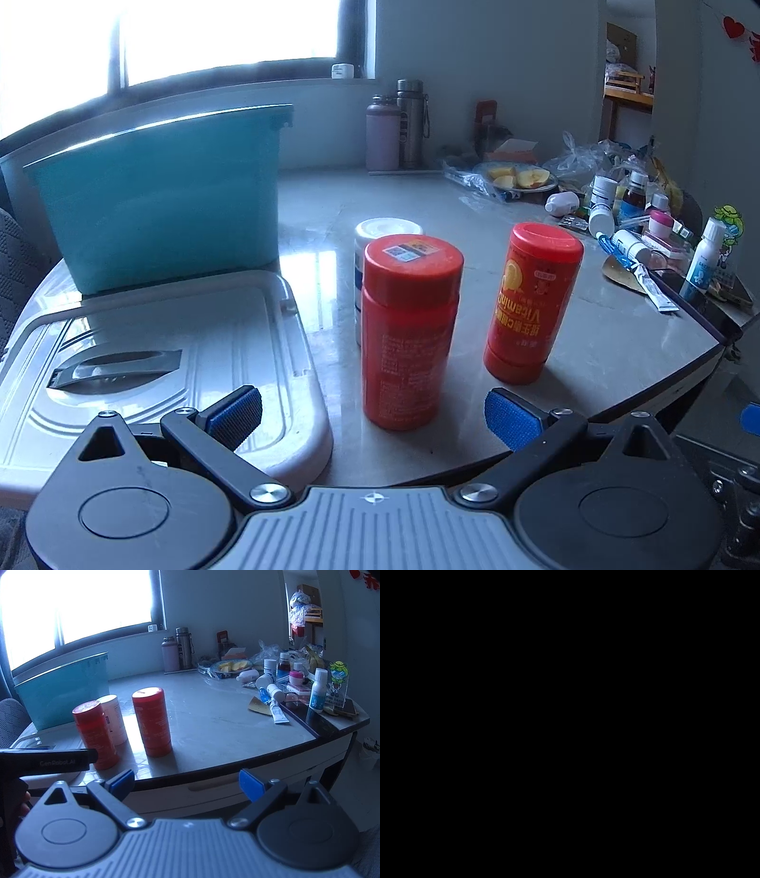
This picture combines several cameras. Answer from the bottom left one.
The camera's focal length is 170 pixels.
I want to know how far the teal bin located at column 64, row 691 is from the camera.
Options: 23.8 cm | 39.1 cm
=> 39.1 cm
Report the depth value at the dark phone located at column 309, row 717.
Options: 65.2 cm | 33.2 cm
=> 33.2 cm
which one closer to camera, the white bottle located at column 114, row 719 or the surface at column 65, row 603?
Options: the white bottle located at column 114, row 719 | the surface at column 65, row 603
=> the white bottle located at column 114, row 719
